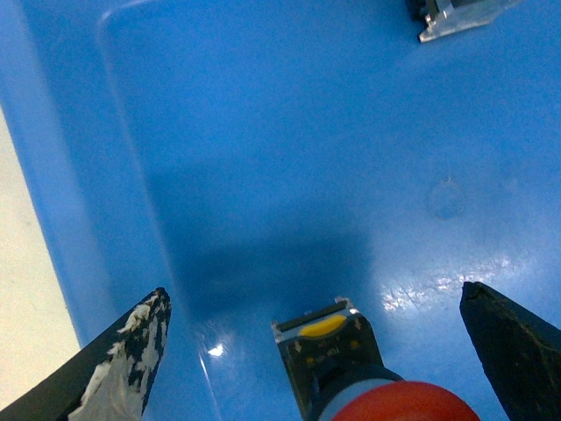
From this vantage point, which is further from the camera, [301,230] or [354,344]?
[301,230]

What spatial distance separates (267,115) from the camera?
13.9 centimetres

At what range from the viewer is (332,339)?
4.23 inches

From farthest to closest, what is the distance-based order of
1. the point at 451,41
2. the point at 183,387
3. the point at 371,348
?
the point at 451,41, the point at 183,387, the point at 371,348

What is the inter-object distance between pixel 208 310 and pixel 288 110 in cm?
8.4

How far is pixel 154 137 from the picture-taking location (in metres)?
0.134

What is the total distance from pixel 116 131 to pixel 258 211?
0.196ft

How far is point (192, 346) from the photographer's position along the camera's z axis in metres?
0.135

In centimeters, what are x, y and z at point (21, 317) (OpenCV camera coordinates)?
(-9.9, 3.6, 13.1)

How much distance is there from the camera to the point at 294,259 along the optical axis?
14.0cm

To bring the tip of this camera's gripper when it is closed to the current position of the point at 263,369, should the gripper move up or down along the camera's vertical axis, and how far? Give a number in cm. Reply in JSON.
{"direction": "down", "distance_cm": 3.6}

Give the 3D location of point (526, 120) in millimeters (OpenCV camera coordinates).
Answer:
(101, -42, 151)

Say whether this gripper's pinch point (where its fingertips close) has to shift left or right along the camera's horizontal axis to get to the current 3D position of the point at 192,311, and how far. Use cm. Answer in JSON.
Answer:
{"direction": "left", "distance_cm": 4.5}

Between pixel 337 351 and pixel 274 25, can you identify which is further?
pixel 274 25

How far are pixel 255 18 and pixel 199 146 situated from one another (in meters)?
0.055

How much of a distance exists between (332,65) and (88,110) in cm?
9.1

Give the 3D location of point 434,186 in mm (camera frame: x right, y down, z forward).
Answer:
(60, -13, 146)

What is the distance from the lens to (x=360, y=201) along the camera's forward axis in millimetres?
143

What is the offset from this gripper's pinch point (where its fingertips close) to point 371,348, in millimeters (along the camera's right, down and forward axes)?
(16, 16, 4)

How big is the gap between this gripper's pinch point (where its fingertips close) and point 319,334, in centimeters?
1.3

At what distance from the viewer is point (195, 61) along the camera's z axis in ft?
0.446

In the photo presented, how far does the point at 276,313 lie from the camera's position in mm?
139

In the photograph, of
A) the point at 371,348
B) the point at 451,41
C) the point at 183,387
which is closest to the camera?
the point at 371,348

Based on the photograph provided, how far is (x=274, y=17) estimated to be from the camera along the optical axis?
0.455 ft

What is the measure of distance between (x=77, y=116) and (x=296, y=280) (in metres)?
0.095

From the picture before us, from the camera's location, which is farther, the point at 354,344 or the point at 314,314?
the point at 314,314

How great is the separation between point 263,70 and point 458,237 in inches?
4.10
